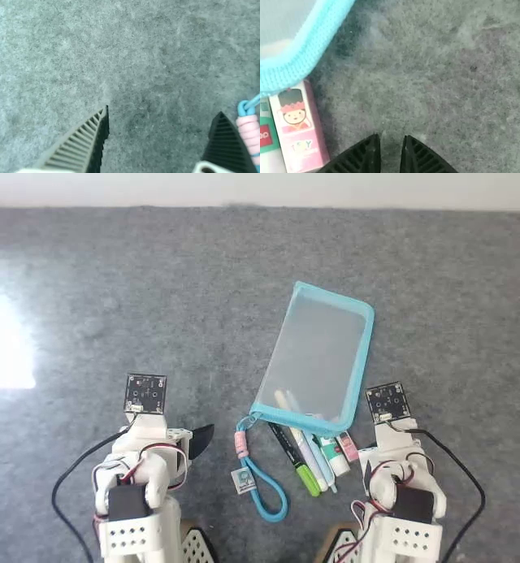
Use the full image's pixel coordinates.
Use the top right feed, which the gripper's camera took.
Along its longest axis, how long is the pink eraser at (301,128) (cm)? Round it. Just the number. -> 4
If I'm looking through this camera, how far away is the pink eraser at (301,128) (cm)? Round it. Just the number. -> 13
